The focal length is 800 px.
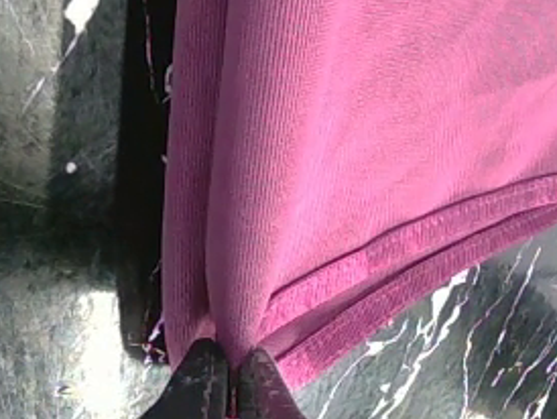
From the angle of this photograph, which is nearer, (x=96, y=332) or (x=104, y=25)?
(x=104, y=25)

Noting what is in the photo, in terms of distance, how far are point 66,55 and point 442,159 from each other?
0.359 ft

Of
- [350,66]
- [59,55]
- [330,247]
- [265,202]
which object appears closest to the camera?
[59,55]

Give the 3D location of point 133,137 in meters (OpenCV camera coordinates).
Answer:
(-0.024, -0.012, 0.131)

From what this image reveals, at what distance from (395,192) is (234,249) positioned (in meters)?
0.065

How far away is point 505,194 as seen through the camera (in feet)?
0.755

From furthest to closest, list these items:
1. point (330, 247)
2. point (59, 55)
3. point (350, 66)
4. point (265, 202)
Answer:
point (330, 247), point (350, 66), point (265, 202), point (59, 55)

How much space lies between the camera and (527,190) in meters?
0.238

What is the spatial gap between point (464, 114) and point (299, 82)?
7.8cm

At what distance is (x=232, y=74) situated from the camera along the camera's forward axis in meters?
0.126

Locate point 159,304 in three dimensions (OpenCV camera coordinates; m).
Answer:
(-0.024, 0.019, 0.157)

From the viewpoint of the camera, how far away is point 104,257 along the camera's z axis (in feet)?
0.459

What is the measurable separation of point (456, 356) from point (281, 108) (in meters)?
0.174

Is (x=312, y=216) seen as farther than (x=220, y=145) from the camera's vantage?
Yes

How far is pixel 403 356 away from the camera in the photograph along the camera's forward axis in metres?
0.248

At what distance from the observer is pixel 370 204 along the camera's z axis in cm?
18.6

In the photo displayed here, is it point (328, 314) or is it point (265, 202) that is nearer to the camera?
point (265, 202)

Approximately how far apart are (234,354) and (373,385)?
0.113 m

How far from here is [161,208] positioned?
0.144 m

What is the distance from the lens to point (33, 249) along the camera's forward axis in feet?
0.421

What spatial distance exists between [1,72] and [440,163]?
11.9 cm

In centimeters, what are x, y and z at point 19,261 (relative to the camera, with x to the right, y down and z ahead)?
(-4.2, 0.8, 12.8)

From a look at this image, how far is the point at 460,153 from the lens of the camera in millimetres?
203
